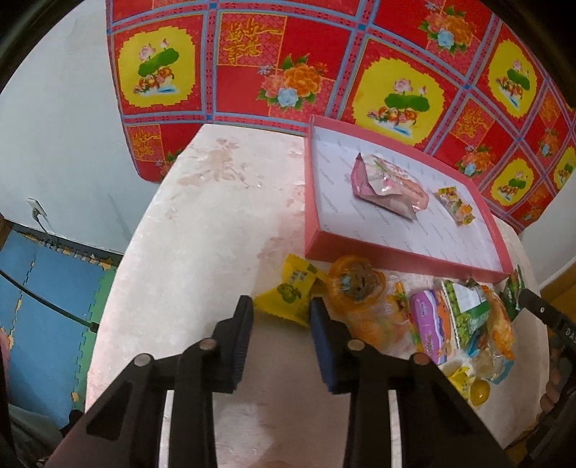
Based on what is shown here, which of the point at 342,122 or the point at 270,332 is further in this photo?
the point at 342,122

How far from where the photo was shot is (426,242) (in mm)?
186

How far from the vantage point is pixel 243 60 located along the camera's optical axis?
6.69 inches

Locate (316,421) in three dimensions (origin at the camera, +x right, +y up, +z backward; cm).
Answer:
(2.2, -10.2, -9.7)

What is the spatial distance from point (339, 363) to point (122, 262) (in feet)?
0.48

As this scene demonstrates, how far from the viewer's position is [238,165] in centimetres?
19.6

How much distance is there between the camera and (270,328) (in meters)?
0.12

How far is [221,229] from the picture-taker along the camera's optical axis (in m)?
0.15

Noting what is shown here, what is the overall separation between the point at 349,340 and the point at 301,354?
0.05m

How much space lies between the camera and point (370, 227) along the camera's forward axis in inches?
7.11

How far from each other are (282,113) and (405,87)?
154 mm

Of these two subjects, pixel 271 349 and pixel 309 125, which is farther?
pixel 309 125

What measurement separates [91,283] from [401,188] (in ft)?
3.18

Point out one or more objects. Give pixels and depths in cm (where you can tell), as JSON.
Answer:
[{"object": "pink packet", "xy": [387, 185], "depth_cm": 16.6}, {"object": "purple packet", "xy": [428, 324], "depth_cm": 12.2}, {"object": "green-white packet", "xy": [464, 306]}, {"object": "orange jelly cup", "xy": [355, 284], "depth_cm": 13.1}, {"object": "red tray", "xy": [396, 257], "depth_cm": 14.3}, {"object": "yellow packet", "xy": [292, 292], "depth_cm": 12.4}]

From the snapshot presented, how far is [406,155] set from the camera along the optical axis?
0.806 ft

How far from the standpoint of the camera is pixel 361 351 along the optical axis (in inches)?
2.81

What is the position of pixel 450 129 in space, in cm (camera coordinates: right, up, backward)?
(22.9, 15.6, -19.6)

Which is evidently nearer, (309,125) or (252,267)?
(252,267)
